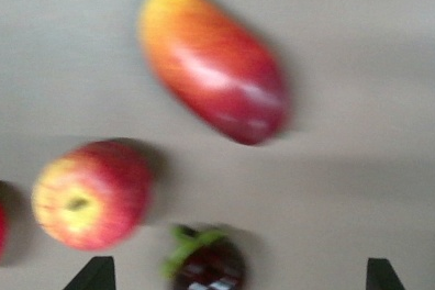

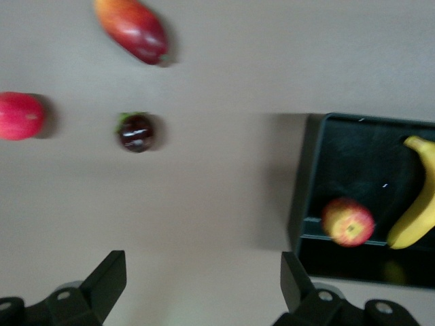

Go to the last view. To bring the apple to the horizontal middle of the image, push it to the left.
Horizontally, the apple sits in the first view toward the left.
